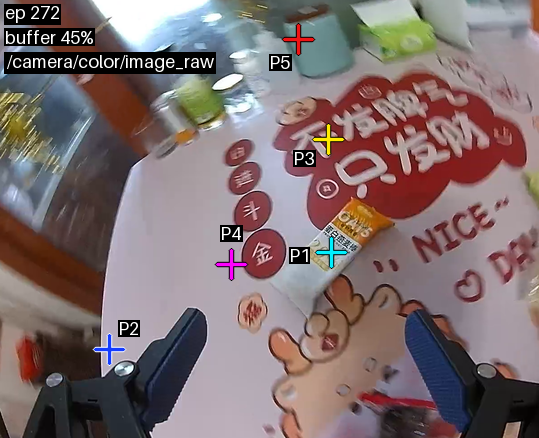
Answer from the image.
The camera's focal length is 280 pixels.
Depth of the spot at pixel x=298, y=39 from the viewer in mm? 421
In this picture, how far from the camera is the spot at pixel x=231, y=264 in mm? 316
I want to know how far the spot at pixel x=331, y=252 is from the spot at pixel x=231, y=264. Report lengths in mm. 124
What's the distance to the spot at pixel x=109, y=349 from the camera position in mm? 331
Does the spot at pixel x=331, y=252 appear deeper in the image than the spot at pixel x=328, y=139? No
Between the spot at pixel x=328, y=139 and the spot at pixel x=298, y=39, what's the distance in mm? 223
